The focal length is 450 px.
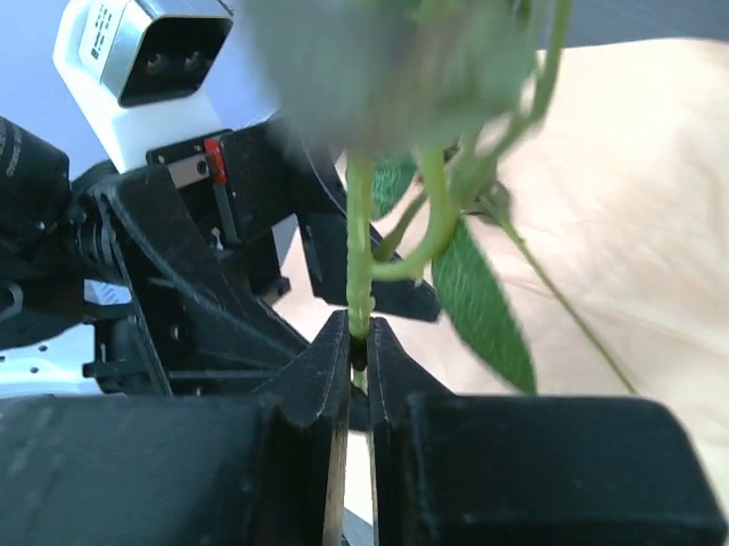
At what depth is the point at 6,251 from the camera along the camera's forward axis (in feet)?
0.658

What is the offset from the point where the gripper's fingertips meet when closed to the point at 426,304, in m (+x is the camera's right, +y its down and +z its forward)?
(0.033, -0.002, 0.072)

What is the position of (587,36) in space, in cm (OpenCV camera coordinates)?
(24.9, -26.6, 49.7)

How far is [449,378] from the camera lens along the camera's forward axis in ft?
1.389

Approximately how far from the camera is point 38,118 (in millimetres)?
515

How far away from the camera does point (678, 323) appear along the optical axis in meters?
0.374

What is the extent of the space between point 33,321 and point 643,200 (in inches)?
18.99

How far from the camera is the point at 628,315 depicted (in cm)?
39.0

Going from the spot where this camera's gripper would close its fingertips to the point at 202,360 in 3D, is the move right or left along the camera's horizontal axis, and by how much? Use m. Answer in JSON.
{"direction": "left", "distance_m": 0.061}

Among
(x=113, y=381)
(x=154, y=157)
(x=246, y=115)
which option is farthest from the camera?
(x=246, y=115)

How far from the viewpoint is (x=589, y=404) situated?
3.4 centimetres

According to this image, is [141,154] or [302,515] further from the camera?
[141,154]

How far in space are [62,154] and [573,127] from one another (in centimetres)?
44.9

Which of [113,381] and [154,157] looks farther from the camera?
[113,381]

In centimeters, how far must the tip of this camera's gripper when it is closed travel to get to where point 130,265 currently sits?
7.9

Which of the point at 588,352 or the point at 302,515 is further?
the point at 588,352

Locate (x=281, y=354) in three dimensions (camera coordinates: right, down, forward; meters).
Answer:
(-0.029, 0.028, 0.155)

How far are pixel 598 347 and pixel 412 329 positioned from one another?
6.62 inches

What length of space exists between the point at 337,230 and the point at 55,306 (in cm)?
16.3

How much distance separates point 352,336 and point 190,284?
0.193 feet

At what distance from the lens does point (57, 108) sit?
20.43 inches

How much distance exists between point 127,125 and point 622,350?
399mm

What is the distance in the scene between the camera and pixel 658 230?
40.2 centimetres

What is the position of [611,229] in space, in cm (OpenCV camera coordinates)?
(23.1, -4.1, 41.7)

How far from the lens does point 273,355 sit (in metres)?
0.156

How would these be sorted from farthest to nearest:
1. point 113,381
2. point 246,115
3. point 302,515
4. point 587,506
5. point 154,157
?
point 246,115 > point 113,381 > point 154,157 > point 302,515 > point 587,506

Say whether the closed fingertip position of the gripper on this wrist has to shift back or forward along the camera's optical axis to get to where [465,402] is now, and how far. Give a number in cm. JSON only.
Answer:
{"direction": "back", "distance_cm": 11.5}
